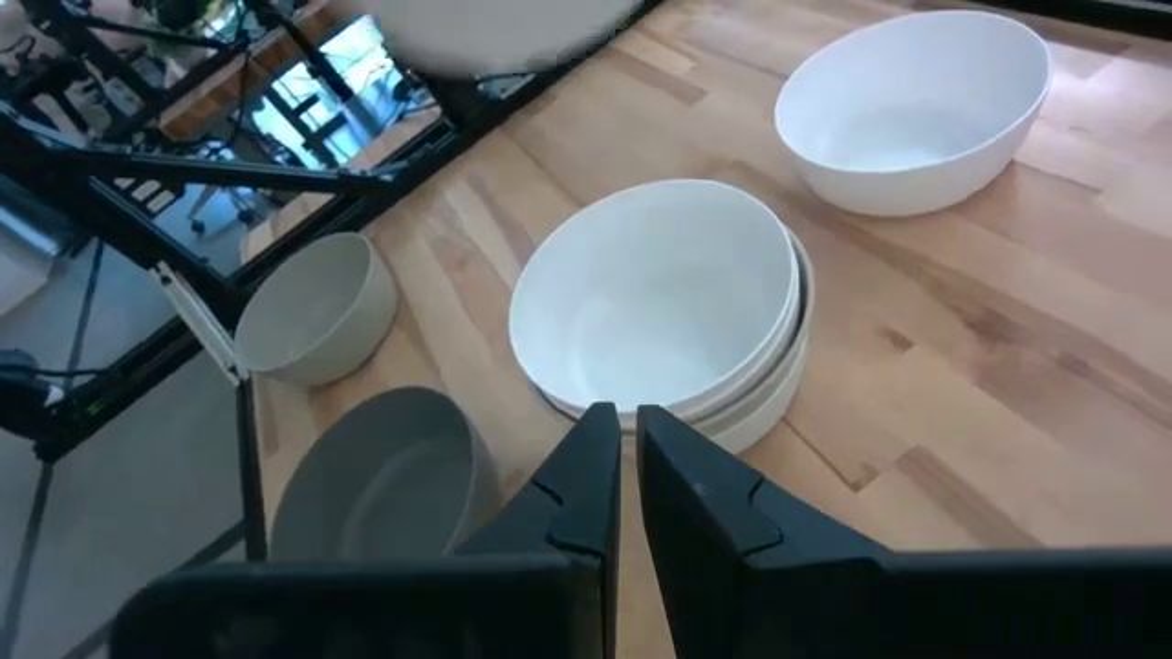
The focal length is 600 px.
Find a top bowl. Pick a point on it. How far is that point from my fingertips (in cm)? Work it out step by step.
Where the fingertips would meet: pixel (642, 430), depth ≈ 10.9 cm
Top bowl: pixel (649, 304), depth ≈ 37.1 cm
Forward = object depth - fingertip depth = 37.1 - 10.9 = 26.2 cm
Right of the fingertips ≈ 3.0 cm
Down from the fingertips ≈ -3.3 cm
Distance = sqrt(forward^2 + right^2 + down^2) = sqrt(26.2^2 + 3.0^2 + (-3.3)^2) = 26.6 cm
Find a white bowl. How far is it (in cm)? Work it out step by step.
Position in the image: (319, 312)
Opposite edges: (244, 365), (388, 269)
Size in the image = sqrt((388 - 244)^2 + (365 - 269)^2) = 173 px
Actual size ≈ 16.0 cm
Depth = focal length * actual size / size in the image = 600 * 16.0 / 173 = 55.5 cm
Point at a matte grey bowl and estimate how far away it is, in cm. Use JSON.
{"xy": [392, 493], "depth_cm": 44.2}
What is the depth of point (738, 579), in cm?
6.3
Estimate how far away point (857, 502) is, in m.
0.310
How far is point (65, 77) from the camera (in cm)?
157.0
